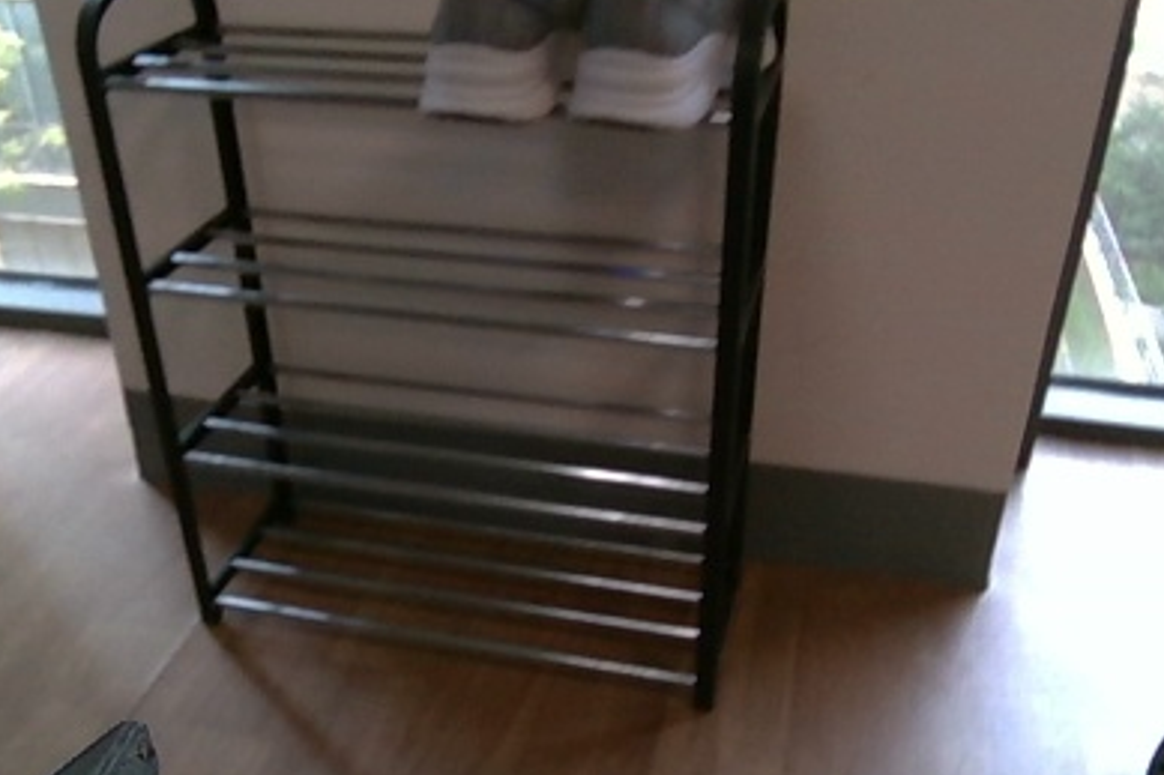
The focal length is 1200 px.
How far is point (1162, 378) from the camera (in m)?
1.452
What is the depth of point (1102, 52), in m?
0.909
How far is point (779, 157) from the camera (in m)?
1.003
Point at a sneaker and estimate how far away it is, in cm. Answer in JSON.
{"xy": [504, 40], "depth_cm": 81.2}
